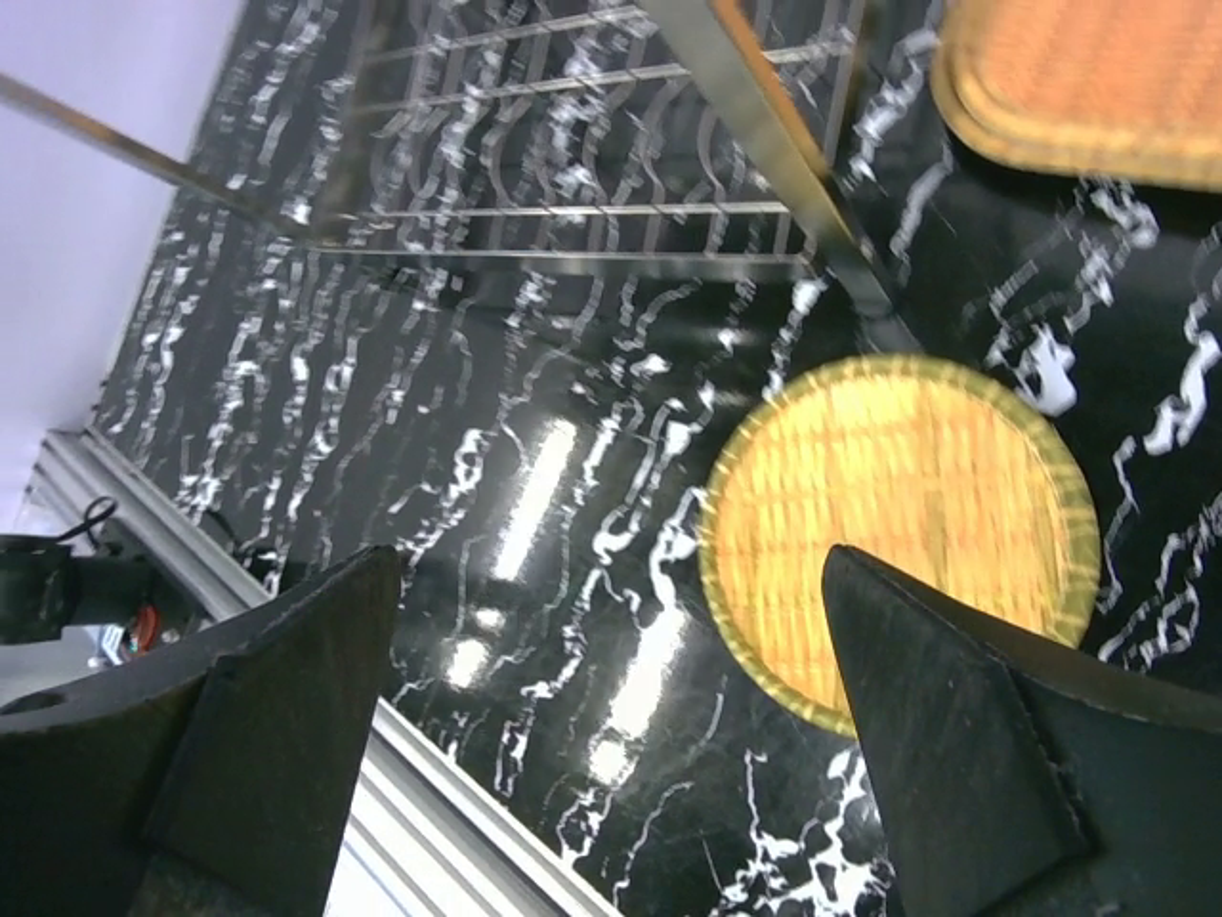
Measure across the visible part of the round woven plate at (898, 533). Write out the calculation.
Physical span ≈ 17.8 cm
Edges: (709, 603), (1072, 456)
Span in pixels = √((1072 - 709)² + (603 - 456)²) = 392 px
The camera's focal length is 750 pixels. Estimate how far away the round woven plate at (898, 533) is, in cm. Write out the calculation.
Depth = focal length · physical span / span in pixels = 750 · 17.8 / 392 = 34.1 cm
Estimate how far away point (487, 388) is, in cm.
51.8
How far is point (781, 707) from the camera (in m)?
0.382
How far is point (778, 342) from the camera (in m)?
0.411
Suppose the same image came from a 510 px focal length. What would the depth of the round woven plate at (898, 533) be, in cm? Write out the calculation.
Depth = focal length · physical span / span in pixels = 510 · 17.8 / 392 = 23.2 cm
